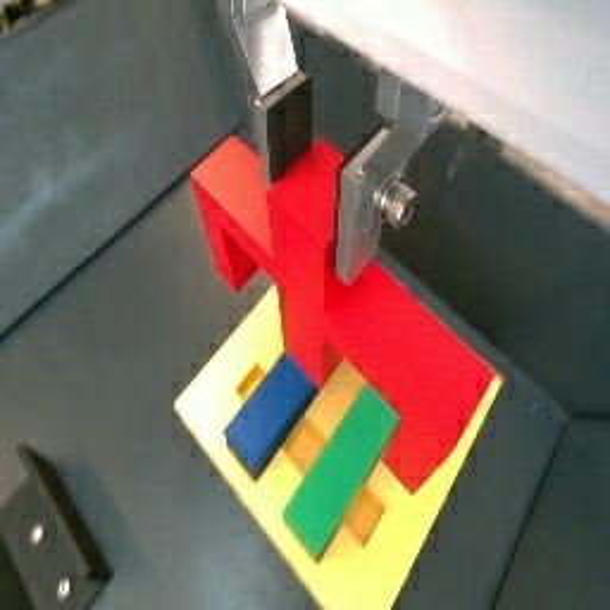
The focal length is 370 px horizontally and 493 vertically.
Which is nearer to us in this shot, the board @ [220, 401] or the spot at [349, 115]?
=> the board @ [220, 401]
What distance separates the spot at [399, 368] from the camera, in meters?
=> 0.139 m
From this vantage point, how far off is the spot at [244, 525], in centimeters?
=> 36.6 cm
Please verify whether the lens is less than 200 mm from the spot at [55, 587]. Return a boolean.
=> false
